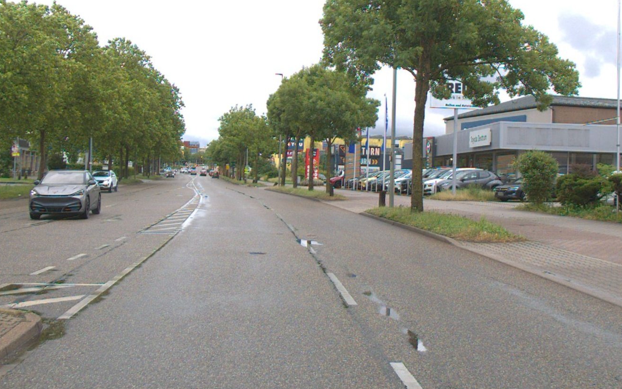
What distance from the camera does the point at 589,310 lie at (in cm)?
925

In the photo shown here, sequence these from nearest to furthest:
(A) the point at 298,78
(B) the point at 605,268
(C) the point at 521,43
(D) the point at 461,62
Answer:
(B) the point at 605,268 < (C) the point at 521,43 < (D) the point at 461,62 < (A) the point at 298,78

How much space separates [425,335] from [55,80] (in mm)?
36294

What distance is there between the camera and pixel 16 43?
42.9m

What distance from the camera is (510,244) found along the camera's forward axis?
16.8m

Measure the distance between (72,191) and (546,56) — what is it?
15708mm

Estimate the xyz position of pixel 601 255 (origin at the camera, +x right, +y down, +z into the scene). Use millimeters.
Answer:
(5451, 1079, 14563)

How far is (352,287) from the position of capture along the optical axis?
10959 millimetres

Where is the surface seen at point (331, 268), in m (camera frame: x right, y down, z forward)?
(0.35, 1.19, 13.00)

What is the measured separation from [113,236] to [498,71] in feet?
43.0

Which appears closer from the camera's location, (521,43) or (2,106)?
(521,43)

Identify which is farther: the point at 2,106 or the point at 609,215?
the point at 2,106

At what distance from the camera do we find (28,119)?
3990 centimetres

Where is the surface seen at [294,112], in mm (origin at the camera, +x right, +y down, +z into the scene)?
(-946, -4467, 43401)

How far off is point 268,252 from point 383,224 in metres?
9.33

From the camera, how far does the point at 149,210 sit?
31.6m

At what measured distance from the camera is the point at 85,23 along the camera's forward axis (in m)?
56.8

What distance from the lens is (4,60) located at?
37.7 metres

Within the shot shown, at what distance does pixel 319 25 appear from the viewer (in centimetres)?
2239

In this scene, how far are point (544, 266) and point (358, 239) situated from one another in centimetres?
615

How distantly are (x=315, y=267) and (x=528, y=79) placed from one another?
45.0ft

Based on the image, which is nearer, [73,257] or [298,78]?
[73,257]

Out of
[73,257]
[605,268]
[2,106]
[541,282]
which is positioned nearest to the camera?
[541,282]
